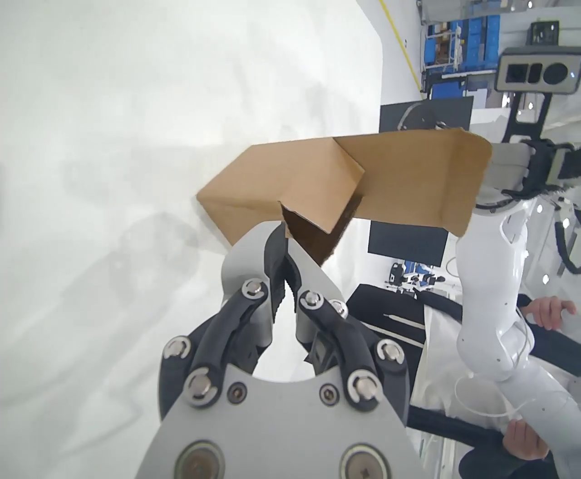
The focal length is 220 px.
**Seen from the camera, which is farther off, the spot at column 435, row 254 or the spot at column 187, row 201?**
spot at column 435, row 254

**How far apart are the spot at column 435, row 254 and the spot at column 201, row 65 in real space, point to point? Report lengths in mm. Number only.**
1189

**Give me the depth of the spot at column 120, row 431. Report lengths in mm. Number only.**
142

